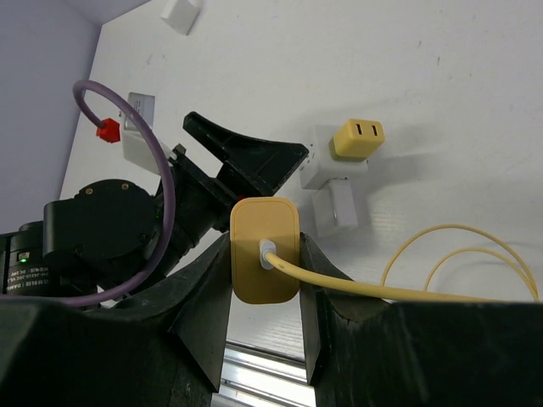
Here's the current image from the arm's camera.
### Is the measured width of the yellow plug at pixel column 357, row 140 below 71 millimeters? Answer yes or no.
Yes.

### Camera stays still; the yellow plug at pixel column 357, row 140 moves. Right or left to be horizontally centred?
Left.

